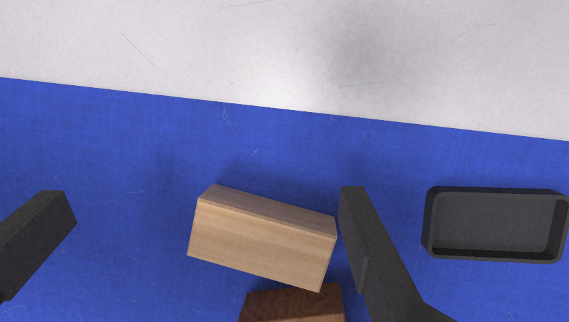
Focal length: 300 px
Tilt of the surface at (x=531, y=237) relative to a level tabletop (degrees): 0°
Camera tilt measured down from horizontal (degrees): 76°
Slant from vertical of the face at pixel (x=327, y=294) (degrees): 0°
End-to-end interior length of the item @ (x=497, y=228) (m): 0.06 m
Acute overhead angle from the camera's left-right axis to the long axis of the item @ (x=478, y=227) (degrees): 0°
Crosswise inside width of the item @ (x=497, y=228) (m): 0.03 m
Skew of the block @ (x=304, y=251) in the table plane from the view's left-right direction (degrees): 14°
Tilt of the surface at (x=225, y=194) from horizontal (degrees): 90°
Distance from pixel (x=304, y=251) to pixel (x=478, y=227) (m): 0.10 m
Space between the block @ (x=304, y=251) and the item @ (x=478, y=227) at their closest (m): 0.05 m
